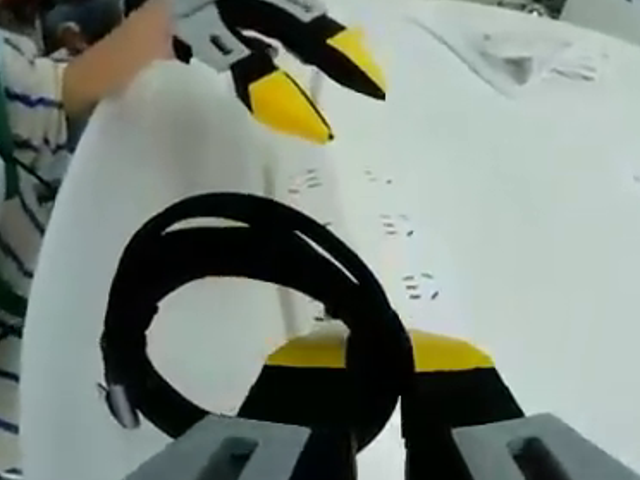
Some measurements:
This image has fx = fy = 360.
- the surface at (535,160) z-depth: 30.8 cm
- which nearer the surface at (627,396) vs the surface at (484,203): The surface at (627,396)
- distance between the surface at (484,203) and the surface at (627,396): 20.2 cm
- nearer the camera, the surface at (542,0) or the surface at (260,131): The surface at (260,131)
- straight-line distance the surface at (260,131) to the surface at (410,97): 16.4 cm
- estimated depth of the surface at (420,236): 26.0 cm
